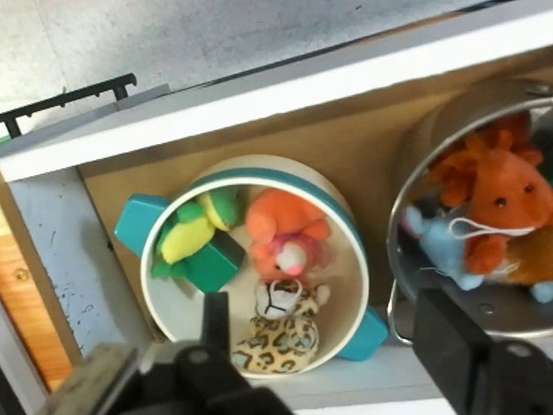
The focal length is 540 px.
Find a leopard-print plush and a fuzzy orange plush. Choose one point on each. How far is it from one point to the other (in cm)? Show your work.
Leopard-print plush: pixel (279, 349), depth ≈ 31.3 cm
Fuzzy orange plush: pixel (286, 222), depth ≈ 30.2 cm
Offset across the image ≈ 7.3 cm
Depth offset = 31.3 − 30.2 = 1.1 cm
Distance = √(offset across the image² + depth offset²) = √(7.3² + 1.1²) = 7.4 cm
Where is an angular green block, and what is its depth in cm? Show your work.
Pixel: (214, 265)
Opposite edges: (192, 283), (236, 242)
Span in pixels = √((236 − 192)² + (283 − 242)²) = 60 px
True span ≈ 3.8 cm
Depth = focal length × true span / span in pixels = 540 × 3.8 / 60 = 34.2 cm
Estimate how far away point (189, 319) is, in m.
0.329
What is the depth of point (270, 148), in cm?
32.1
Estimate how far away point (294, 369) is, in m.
0.309
